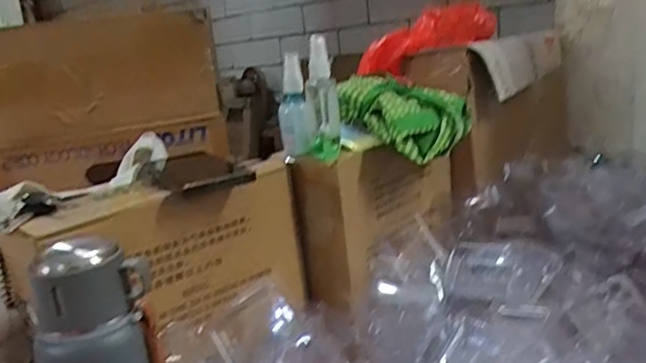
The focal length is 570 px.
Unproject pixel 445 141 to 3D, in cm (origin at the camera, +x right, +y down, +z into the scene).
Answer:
(14.3, -4.6, 66.5)

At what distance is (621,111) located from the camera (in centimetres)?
101.2

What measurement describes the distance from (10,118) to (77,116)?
105mm

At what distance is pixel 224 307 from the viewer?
0.633 m

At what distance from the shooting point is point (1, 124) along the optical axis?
0.788 m

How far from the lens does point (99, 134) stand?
802 mm

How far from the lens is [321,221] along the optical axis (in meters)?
0.670

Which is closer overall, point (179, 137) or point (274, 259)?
point (274, 259)

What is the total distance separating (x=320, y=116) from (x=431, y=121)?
0.433 feet

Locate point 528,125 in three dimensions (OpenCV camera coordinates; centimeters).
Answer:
(33.9, -9.2, 94.0)

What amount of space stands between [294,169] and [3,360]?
1.380ft

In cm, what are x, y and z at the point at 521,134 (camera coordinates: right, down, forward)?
(32.5, -7.7, 93.3)

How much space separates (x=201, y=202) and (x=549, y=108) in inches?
26.23

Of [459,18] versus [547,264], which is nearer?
[547,264]

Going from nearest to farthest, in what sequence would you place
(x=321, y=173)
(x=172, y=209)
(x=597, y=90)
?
(x=172, y=209) → (x=321, y=173) → (x=597, y=90)

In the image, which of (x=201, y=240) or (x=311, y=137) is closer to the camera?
(x=201, y=240)

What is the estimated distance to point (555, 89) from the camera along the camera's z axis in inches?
38.72

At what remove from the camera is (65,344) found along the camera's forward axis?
1.331 feet

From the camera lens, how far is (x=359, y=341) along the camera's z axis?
2.102 ft

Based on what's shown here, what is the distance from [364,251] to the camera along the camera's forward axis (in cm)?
69.1

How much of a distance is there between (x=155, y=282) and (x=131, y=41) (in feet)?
1.205

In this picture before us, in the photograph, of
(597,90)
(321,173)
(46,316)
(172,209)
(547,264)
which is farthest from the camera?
(597,90)

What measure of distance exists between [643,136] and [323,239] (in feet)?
2.147
